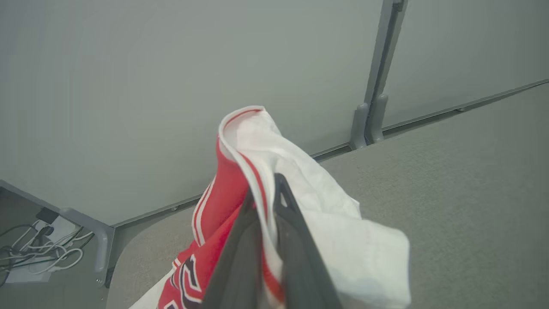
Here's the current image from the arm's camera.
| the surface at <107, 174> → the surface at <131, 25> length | 421 mm |
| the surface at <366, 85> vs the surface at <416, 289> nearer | The surface at <416, 289> |
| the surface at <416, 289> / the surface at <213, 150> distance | 523 mm |
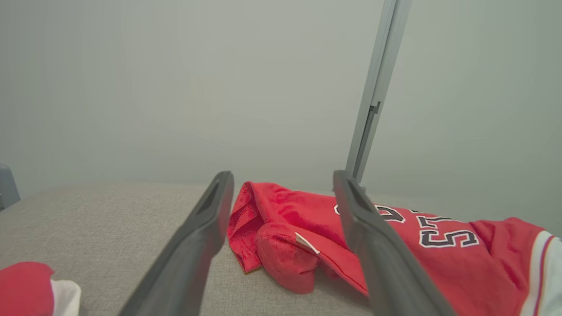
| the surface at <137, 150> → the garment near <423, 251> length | 688 mm |
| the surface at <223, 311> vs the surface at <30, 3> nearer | The surface at <223, 311> |
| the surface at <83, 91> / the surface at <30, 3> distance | 208 mm |
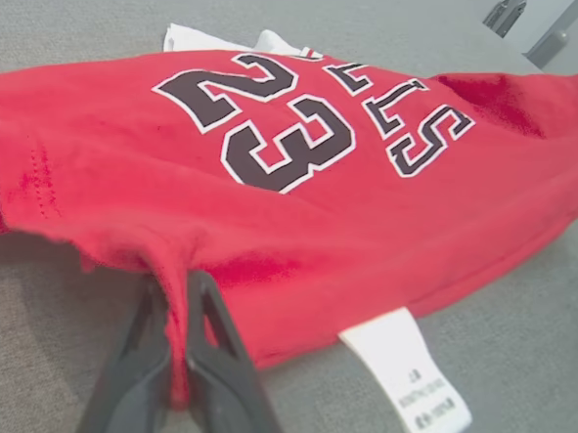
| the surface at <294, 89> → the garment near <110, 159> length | 140 mm |
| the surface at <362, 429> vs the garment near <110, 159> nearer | The garment near <110, 159> |
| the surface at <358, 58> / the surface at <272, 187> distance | 245 mm |
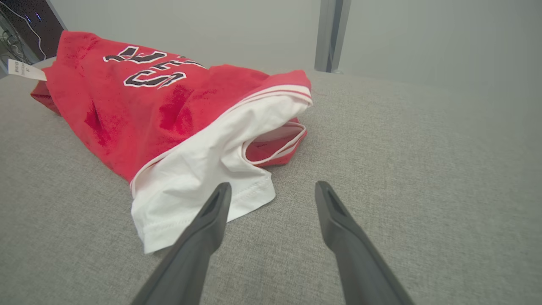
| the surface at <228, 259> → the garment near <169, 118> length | 115 mm |
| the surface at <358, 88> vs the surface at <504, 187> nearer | The surface at <504, 187> |
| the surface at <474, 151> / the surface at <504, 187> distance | 46 mm |
